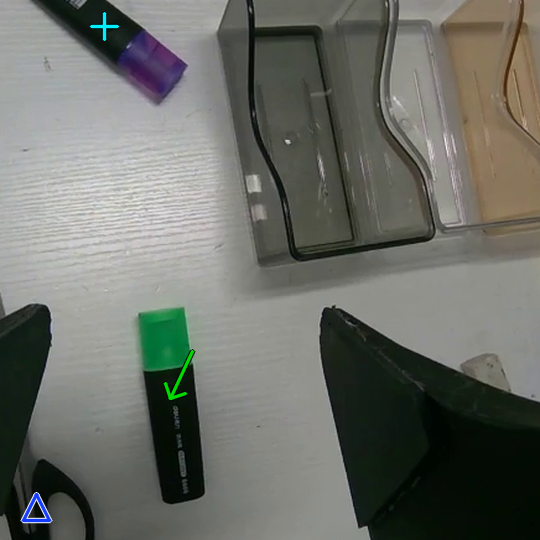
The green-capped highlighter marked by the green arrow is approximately 3 centimeters in width.
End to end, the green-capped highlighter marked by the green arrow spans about 10 centimeters.
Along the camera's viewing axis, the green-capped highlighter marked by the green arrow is 26 centimeters out.
